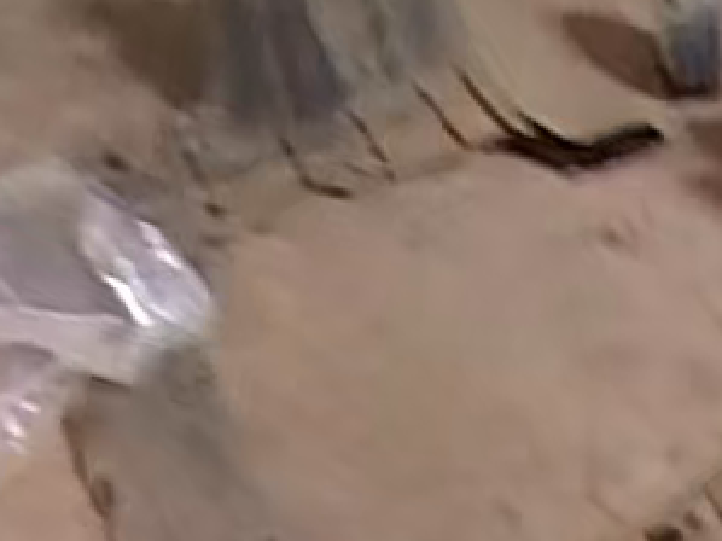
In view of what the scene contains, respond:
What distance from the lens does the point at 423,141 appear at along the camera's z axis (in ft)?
7.053

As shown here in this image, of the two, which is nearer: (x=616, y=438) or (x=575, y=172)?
(x=616, y=438)

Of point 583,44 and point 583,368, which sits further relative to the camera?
point 583,44

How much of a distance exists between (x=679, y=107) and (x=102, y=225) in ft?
2.361

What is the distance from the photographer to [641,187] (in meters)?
1.996

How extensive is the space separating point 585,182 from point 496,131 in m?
0.180

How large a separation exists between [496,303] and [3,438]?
54.4 centimetres

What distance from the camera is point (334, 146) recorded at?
84.29 inches

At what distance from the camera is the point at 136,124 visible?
225.0cm

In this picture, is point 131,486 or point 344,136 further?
point 344,136

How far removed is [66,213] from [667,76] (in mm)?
800

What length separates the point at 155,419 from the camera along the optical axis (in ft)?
5.938

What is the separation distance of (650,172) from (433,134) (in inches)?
11.55

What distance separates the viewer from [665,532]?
64.27 inches

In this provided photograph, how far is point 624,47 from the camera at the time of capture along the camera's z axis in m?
2.204

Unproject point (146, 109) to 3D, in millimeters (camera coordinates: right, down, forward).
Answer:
(-280, -211, 2251)

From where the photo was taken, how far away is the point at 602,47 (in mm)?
2209

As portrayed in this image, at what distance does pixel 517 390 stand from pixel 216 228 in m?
0.467

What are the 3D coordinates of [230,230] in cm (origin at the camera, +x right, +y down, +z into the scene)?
(-15.6, -4.9, 206.2)

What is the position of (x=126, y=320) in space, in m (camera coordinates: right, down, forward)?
(-0.251, 0.053, 1.868)

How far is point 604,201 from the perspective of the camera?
6.500 ft

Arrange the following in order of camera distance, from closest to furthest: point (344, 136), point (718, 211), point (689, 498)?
point (689, 498) → point (718, 211) → point (344, 136)

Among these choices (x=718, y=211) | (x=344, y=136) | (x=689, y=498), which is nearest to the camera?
(x=689, y=498)
